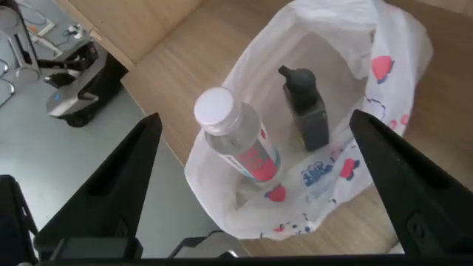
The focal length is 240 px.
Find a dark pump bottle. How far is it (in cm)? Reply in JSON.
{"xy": [303, 96], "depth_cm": 26.1}
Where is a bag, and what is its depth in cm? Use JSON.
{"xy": [355, 40], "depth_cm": 32.1}
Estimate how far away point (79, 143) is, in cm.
165.4
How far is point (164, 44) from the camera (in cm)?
59.1
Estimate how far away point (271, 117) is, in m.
0.39
